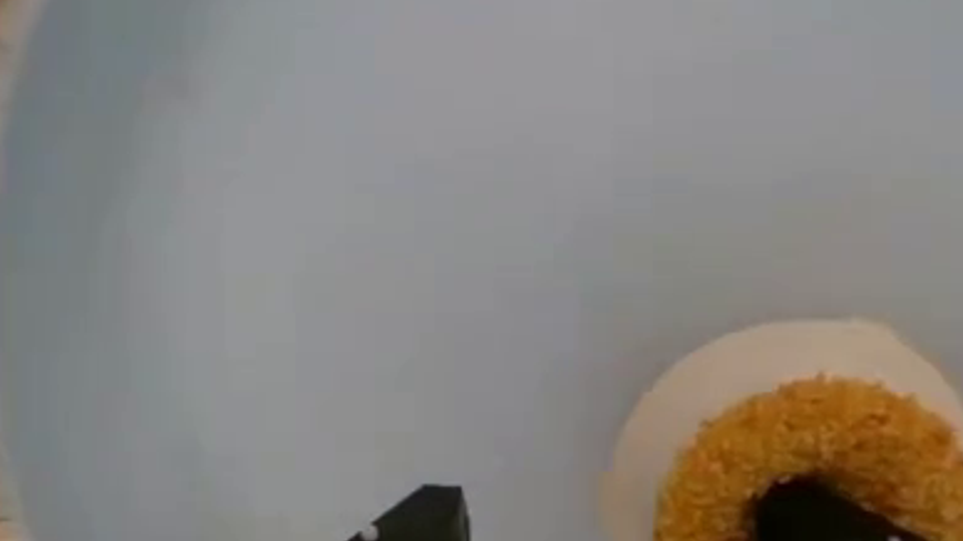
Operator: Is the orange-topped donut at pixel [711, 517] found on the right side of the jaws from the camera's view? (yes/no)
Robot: Yes.
